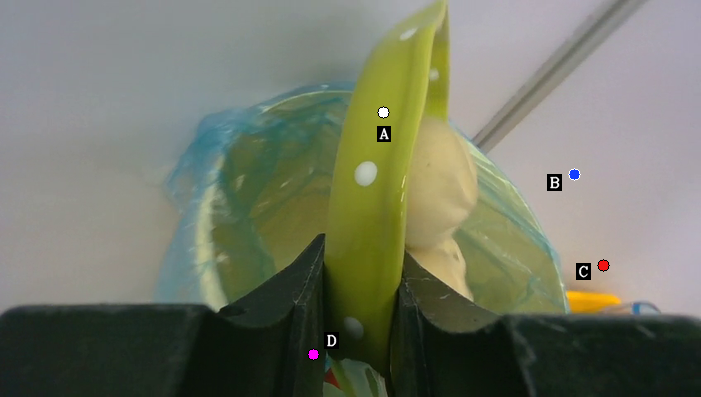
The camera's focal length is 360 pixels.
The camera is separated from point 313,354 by 8.6 centimeters.
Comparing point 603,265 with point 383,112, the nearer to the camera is point 383,112.
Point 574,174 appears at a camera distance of 56.0 centimeters.
